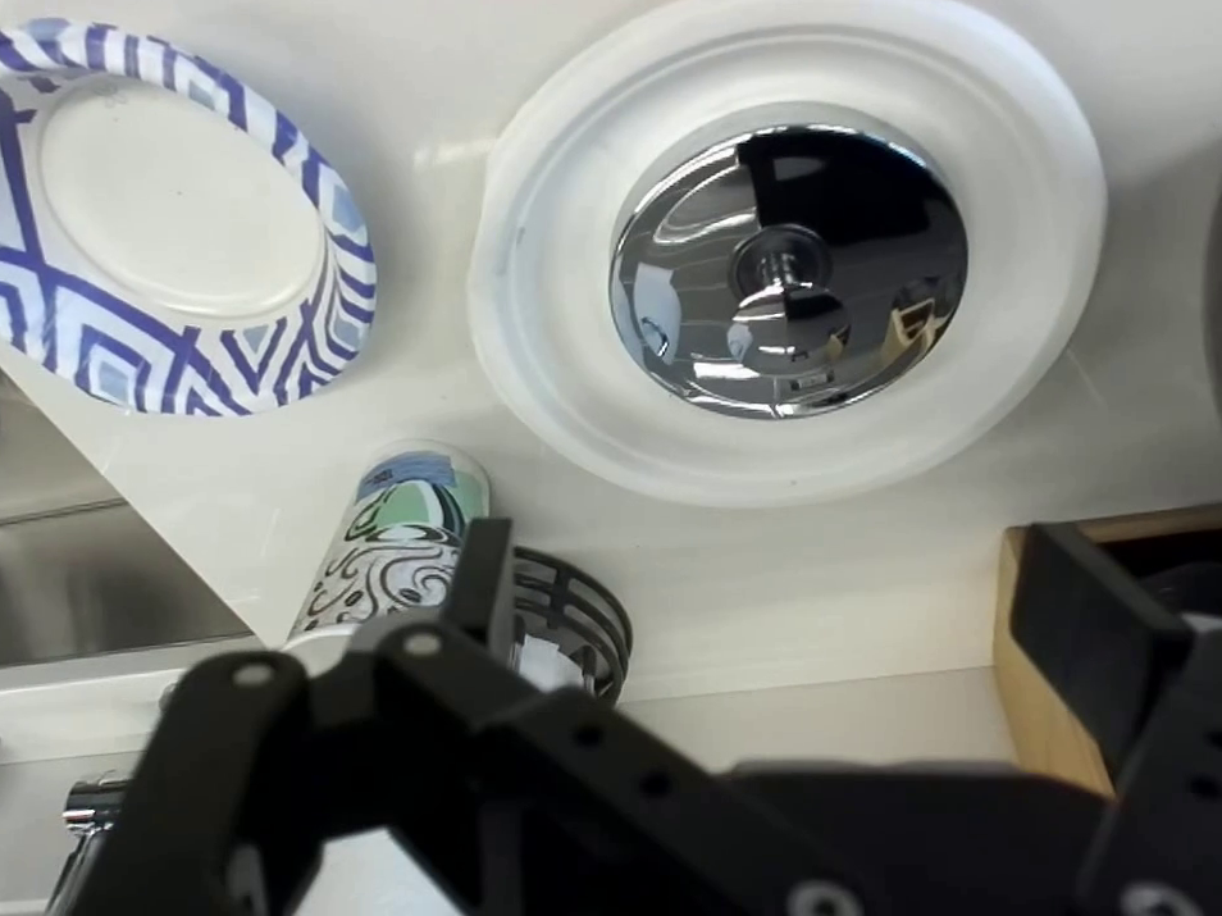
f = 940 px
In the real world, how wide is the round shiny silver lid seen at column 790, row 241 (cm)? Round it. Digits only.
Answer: 13
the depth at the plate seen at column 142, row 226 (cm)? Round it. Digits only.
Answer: 35
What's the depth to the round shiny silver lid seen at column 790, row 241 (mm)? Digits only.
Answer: 340
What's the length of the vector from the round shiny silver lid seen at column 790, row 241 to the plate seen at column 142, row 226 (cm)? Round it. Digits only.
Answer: 24
